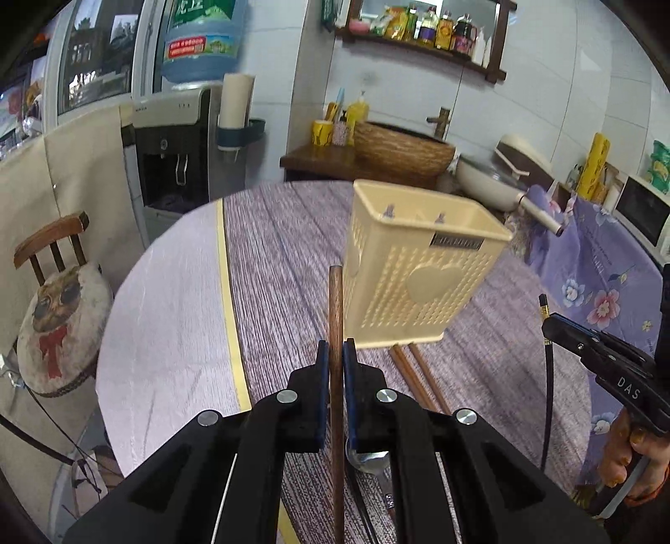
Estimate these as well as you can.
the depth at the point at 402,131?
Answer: 92.3 cm
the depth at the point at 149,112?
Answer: 48.7 cm
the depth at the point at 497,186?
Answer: 65.4 cm
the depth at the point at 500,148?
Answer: 83.1 cm
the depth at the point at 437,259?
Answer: 19.5 cm
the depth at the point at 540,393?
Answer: 23.7 cm
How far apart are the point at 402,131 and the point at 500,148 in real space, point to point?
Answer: 44.3 cm
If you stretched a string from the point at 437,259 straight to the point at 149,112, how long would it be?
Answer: 85.6 cm
